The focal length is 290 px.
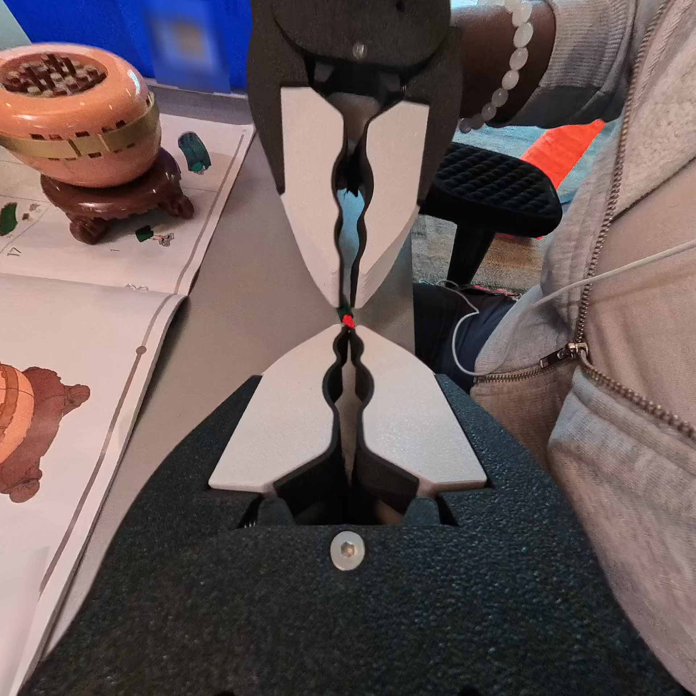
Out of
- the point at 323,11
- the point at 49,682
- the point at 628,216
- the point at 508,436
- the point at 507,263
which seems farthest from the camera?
the point at 507,263

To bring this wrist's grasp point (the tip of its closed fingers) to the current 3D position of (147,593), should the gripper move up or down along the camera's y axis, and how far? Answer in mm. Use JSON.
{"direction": "down", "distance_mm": 47}

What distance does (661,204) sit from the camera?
13.2cm

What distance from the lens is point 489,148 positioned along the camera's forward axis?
5.401 ft

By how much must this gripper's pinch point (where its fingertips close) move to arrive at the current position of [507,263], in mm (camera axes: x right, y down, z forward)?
(673, -347, 1090)

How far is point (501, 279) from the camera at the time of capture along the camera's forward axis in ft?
3.890

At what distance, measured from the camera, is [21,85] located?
0.470 ft

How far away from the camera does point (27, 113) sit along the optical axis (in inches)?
5.26

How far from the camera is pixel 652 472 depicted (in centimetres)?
11.4

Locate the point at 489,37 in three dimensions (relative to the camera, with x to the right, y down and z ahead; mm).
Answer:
(86, -190, 178)

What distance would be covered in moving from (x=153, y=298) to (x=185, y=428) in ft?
0.267

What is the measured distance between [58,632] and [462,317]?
13.06 inches

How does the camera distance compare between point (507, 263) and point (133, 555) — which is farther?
point (507, 263)

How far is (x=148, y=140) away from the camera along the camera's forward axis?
16.6 centimetres

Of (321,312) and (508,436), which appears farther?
(321,312)

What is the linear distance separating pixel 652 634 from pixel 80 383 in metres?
0.270

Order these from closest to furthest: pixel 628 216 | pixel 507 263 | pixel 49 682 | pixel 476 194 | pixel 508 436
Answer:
pixel 49 682, pixel 508 436, pixel 628 216, pixel 476 194, pixel 507 263

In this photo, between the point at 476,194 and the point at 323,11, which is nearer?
the point at 323,11

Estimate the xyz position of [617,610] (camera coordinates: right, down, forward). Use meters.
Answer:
(0.042, 0.041, 0.046)

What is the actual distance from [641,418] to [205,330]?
21.9 centimetres

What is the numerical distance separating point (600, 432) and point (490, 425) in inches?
4.00

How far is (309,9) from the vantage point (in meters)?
0.115

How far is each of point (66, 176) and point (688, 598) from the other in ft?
1.077

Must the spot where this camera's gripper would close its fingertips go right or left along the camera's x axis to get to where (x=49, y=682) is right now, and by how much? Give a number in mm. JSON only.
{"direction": "left", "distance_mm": 41}

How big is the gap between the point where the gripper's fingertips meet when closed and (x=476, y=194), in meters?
0.290

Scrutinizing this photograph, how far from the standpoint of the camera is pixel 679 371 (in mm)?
119

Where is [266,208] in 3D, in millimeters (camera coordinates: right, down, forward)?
(-63, -108, 226)
